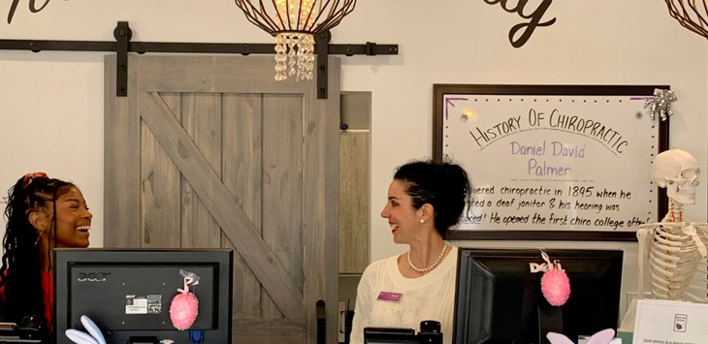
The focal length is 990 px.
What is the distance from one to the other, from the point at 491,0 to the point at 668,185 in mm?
1151

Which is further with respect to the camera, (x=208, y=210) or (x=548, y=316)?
(x=208, y=210)

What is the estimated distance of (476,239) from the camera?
15.2ft

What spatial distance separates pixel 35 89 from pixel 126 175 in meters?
0.57

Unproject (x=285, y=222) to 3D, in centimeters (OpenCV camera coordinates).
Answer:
(-31, 23, 451)

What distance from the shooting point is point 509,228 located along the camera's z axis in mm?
4630

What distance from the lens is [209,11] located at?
449cm

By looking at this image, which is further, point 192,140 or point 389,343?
point 192,140

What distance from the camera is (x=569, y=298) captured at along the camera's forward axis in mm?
3142

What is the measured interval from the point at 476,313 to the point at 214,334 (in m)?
0.82

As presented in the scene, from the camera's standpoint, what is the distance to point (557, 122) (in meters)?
4.64

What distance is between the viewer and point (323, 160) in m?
4.50

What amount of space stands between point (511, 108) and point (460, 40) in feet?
1.29

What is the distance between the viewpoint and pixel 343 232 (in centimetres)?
648

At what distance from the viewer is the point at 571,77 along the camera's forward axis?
4661mm

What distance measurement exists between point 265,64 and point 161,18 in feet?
1.70

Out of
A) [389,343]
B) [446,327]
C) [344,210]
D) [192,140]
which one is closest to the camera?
[389,343]

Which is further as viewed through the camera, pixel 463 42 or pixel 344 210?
pixel 344 210

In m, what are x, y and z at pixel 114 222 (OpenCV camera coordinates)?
(-1.08, 0.23, 4.39)

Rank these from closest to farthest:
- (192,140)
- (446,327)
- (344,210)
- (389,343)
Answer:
(389,343) → (446,327) → (192,140) → (344,210)

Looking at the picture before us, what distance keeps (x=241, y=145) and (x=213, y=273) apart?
5.09 ft

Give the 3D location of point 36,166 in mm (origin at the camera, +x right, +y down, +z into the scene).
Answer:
(-1437, -27, 4396)

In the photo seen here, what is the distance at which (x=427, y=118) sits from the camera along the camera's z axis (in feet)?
15.0
